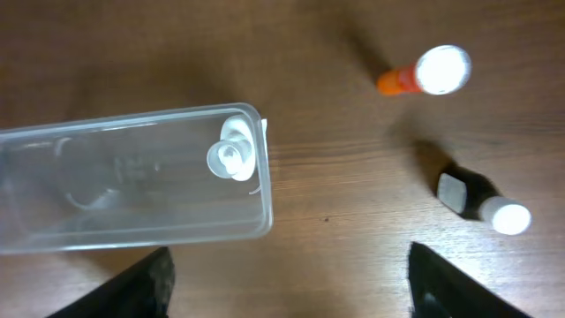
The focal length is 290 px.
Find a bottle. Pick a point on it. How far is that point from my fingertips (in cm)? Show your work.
Where the fingertips would meet: pixel (279, 263), depth ≈ 9.5 cm
Bottle: pixel (470, 194), depth ≈ 29.2 cm
Ahead = object depth - fingertip depth = 29.2 - 9.5 = 19.7 cm
Right of the fingertips ≈ 19.6 cm
Down from the fingertips ≈ 0.3 cm
Straight-line distance = √(ahead² + right² + down²) = √(19.7² + 19.6² + 0.3²) = 27.8 cm
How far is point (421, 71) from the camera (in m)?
0.21
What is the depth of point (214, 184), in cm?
38.7
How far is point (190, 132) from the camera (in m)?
0.38
